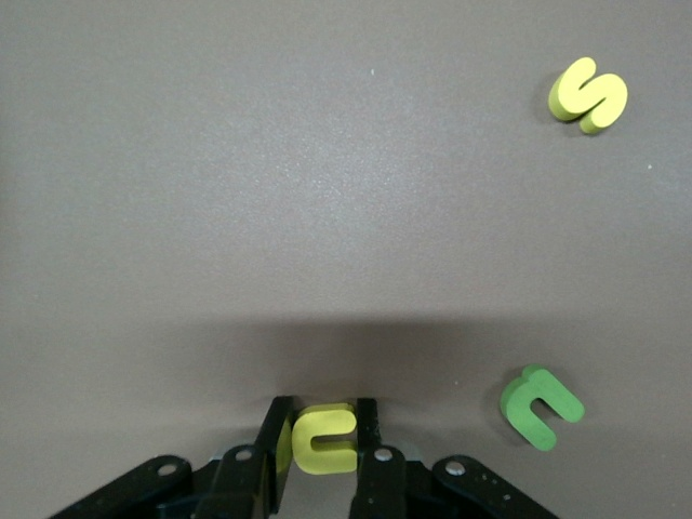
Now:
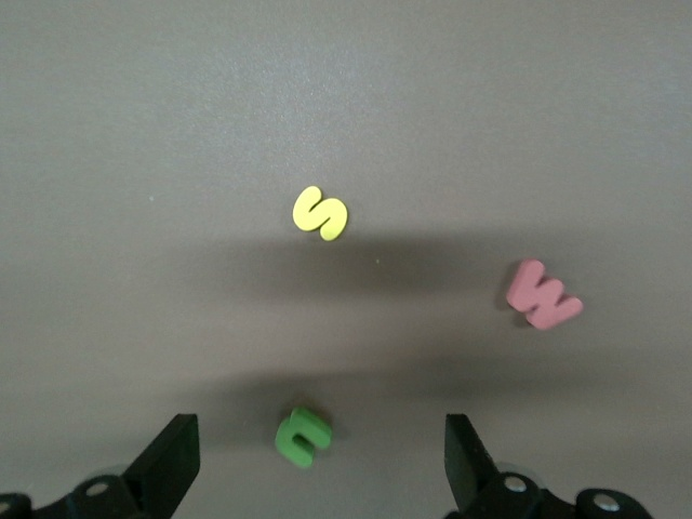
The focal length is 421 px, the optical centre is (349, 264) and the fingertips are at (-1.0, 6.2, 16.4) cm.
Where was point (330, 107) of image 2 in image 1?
out of view
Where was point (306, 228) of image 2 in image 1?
[571, 111]
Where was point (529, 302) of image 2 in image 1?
out of view
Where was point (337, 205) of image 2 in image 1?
[616, 83]
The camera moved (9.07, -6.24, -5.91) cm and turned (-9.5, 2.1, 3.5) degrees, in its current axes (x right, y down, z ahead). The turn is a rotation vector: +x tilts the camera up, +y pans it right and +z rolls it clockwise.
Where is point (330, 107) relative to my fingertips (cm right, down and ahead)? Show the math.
Same point in image 1: out of view, so can't triangulate
Depth by eye ≈ 18.7 cm
Right of the camera = (x − centre x) × depth ÷ focal length = (330 − 349) × 18.7 ÷ 421 = -0.8 cm
Down from the camera = (y − centre y) × depth ÷ focal length = (107 − 264) × 18.7 ÷ 421 = -7.0 cm
Offset = (right, down, depth) − fingertips = (-0.8, -7.0, 18.7) − (-1.0, 6.2, 16.4) = (0.2, -13.2, 2.3) cm
Would closing now pinch that exact spot? no
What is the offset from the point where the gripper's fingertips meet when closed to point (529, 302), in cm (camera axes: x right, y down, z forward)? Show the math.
Same point in image 1: out of view, so can't triangulate
Depth by eye ≈ 19.9 cm
Right of the camera = (x − centre x) × depth ÷ focal length = (529 − 349) × 19.9 ÷ 421 = 8.5 cm
Down from the camera = (y − centre y) × depth ÷ focal length = (302 − 264) × 19.9 ÷ 421 = 1.8 cm
Offset = (right, down, depth) − fingertips = (8.5, 1.8, 19.9) − (-1.0, 6.2, 16.4) = (9.5, -4.4, 3.5) cm
Would closing now pinch that exact spot? no
